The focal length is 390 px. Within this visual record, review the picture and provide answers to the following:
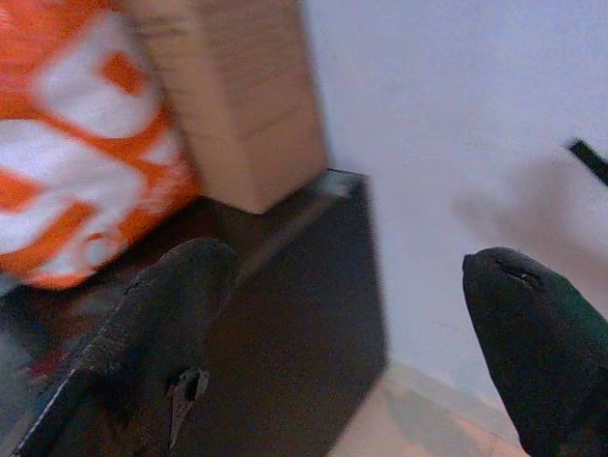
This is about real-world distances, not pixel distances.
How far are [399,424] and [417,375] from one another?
4.55 inches

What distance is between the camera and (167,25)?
430 mm

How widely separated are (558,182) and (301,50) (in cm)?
38.3

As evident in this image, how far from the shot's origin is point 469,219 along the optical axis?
56.5cm

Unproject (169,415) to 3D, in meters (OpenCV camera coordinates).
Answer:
(-0.023, 0.032, 0.068)

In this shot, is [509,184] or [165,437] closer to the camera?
[165,437]

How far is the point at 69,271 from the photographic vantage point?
1.745ft

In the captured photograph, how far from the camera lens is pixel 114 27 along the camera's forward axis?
0.501 m

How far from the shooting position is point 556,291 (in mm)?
74

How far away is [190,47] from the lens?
452 millimetres

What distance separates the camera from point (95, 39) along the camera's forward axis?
49.1cm

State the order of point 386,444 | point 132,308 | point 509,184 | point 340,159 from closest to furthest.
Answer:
point 132,308, point 509,184, point 340,159, point 386,444

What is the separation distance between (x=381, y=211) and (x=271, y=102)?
0.255 metres

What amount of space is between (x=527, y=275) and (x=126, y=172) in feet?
1.864

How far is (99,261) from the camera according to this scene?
559 mm

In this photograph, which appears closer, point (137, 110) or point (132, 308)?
point (132, 308)

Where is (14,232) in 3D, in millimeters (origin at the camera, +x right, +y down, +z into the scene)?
(-351, 5, 477)

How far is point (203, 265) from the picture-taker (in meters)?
0.086

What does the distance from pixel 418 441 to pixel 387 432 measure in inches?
2.52

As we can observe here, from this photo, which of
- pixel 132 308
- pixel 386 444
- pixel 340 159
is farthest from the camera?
pixel 386 444

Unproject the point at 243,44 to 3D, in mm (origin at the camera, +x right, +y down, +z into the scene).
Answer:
(-77, -234, 500)
